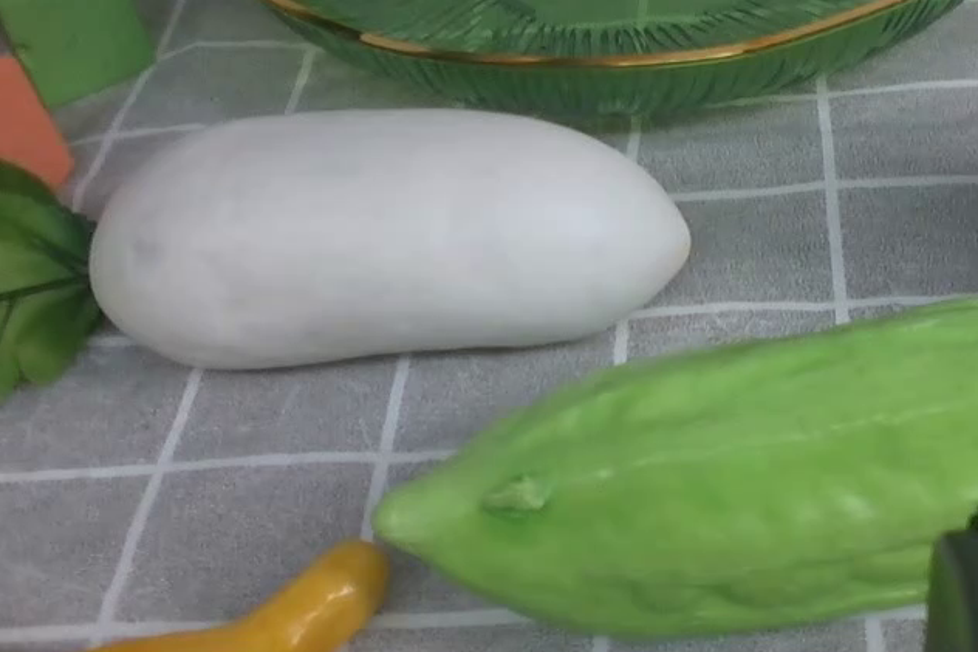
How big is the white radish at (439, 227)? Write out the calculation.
Actual size ≈ 12.5 cm
Edges: (90, 257), (676, 207)
Size in pixels = √((676 - 90)² + (257 - 207)²) = 588 px
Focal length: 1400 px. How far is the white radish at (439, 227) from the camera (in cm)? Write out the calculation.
Distance = focal length × actual size / size in pixels = 1400 × 12.5 / 588 = 29.8 cm
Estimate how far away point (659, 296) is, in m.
0.317
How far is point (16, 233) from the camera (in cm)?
31.3
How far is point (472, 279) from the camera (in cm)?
28.2
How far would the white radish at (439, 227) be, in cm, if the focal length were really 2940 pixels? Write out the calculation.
Distance = focal length × actual size / size in pixels = 2940 × 12.5 / 588 = 62.5 cm
